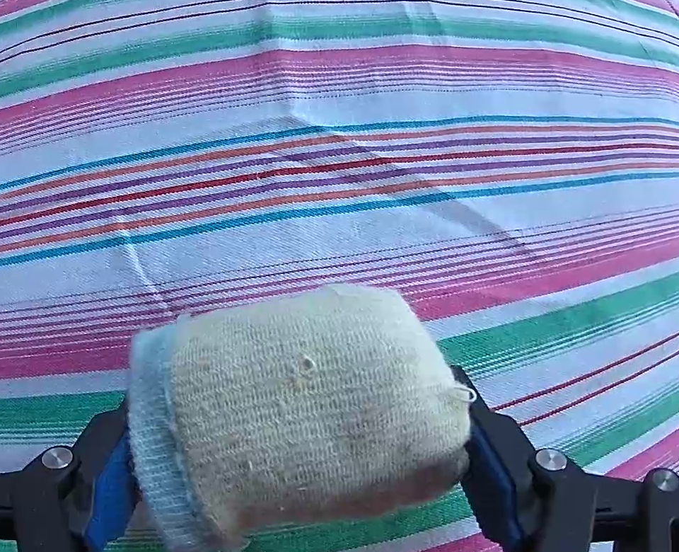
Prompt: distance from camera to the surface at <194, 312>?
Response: Approximately 11.8 centimetres.

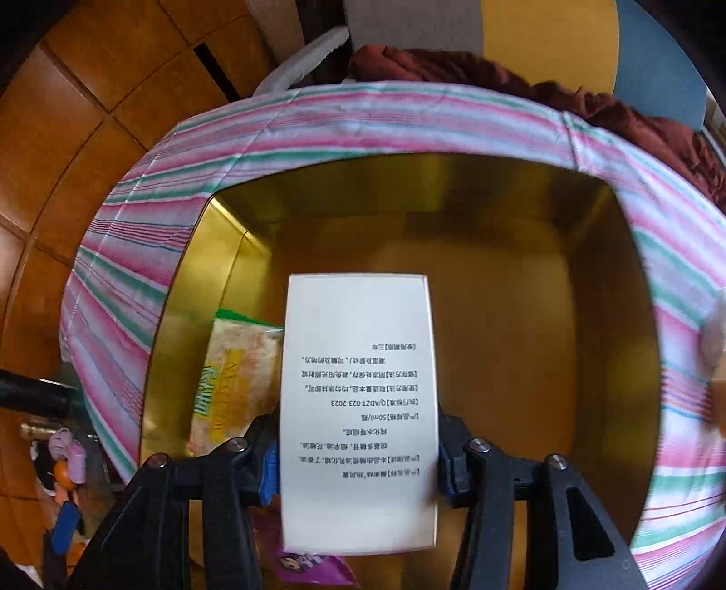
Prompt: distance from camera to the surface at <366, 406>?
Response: Approximately 9.2 centimetres.

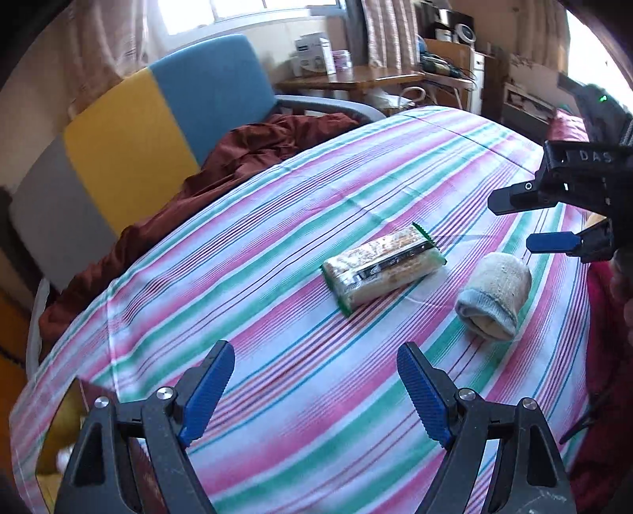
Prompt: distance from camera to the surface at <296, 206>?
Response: Approximately 29.1 centimetres.

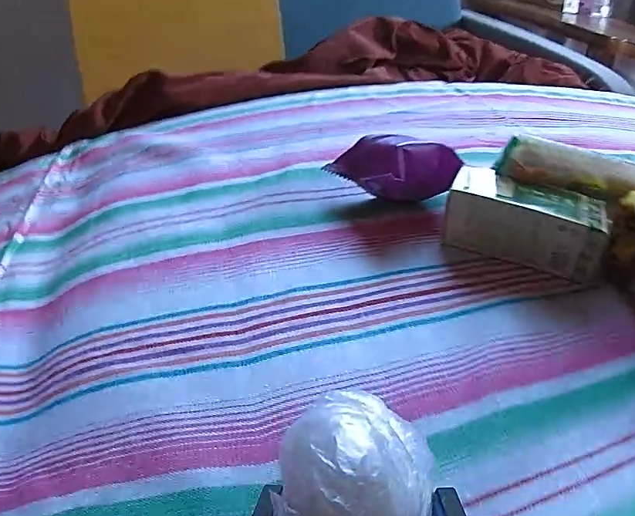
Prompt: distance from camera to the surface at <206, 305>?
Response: Approximately 18.5 centimetres.

